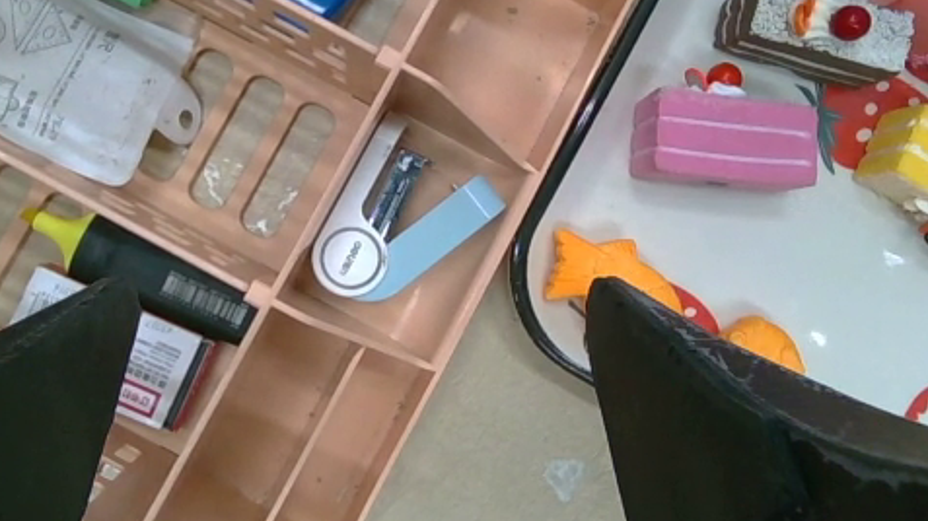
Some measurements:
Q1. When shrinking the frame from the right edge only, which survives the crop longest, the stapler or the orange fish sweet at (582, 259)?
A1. the stapler

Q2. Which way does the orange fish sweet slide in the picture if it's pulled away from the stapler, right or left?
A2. right

